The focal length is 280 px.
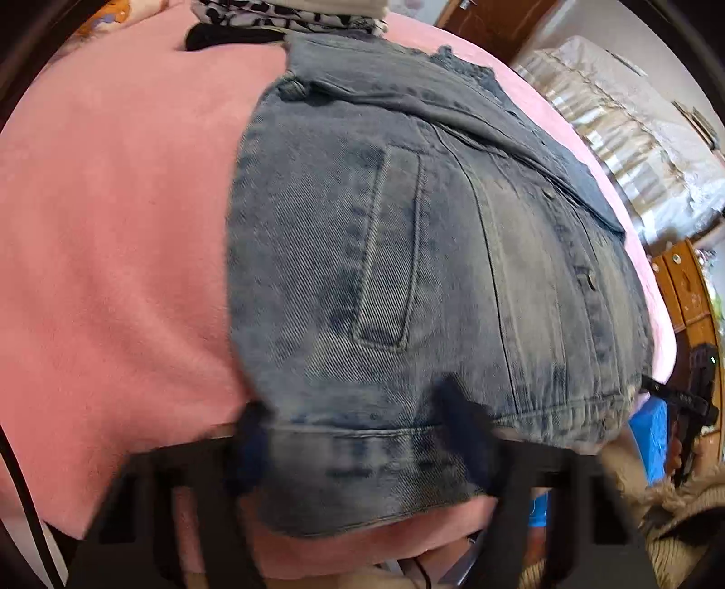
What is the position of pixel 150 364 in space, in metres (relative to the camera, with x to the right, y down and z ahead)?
(-0.077, 0.020, 0.078)

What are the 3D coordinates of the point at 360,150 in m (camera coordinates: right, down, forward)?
(-0.001, -0.089, 0.141)

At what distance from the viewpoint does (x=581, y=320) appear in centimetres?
15.9

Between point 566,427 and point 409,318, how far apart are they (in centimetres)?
12.8

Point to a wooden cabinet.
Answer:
[683, 281]

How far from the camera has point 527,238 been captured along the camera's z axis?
6.53 inches

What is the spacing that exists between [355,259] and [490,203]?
0.370 feet

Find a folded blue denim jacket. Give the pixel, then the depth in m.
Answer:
(408, 253), 0.125 m

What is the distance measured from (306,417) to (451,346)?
0.068 meters

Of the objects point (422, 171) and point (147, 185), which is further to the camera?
point (422, 171)

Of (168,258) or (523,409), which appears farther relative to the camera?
(523,409)

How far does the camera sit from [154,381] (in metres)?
0.076

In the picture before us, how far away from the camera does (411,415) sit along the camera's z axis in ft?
0.332

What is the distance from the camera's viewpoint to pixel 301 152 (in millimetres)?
128

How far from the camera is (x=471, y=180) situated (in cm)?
16.6

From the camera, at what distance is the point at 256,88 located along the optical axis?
150 mm

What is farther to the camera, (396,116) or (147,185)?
(396,116)

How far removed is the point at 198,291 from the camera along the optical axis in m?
0.093

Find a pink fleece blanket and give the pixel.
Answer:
(113, 253)

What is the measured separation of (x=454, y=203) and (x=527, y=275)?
0.211ft
